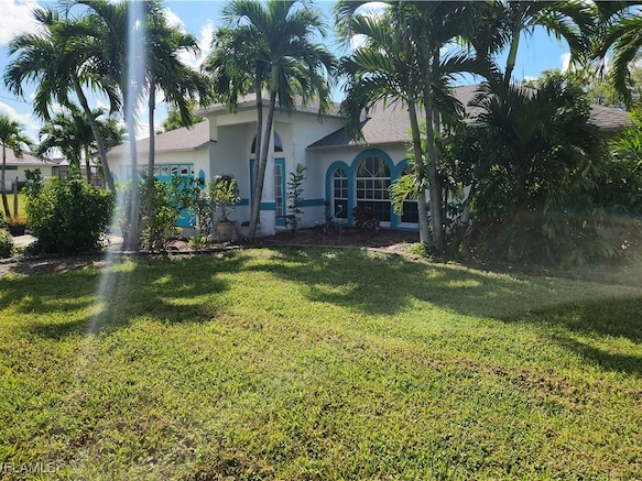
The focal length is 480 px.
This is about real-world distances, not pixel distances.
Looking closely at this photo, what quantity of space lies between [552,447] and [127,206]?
11096 mm

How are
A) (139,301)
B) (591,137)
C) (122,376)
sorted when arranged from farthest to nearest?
(591,137)
(139,301)
(122,376)

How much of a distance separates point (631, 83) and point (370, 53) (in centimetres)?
604

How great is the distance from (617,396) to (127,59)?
37.8ft

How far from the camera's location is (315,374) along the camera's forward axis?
4.26 meters

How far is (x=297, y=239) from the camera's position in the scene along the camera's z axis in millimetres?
14102

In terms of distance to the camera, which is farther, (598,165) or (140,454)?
(598,165)

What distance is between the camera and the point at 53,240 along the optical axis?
10.9 m

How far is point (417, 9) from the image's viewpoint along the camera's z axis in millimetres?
9020

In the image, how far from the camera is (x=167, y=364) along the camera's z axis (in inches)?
179

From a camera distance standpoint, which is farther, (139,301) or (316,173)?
(316,173)

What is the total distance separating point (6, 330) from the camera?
18.6 ft

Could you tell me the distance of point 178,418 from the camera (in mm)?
3582

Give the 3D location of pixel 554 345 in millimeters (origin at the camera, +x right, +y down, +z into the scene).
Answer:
(2430, 1088, 4929)

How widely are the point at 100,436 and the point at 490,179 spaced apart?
7.98 m

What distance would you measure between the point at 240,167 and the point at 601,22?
12.0m

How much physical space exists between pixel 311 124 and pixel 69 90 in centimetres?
736

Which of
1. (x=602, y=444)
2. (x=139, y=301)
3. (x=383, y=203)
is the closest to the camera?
(x=602, y=444)

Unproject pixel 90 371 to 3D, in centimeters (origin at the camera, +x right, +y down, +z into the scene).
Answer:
(-211, 120, 443)

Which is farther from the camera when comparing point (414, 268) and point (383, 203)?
point (383, 203)

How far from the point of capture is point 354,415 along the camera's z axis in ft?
11.7

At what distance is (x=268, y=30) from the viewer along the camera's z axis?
38.7 feet

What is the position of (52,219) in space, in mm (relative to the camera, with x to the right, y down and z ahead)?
(-6016, -469, 10840)
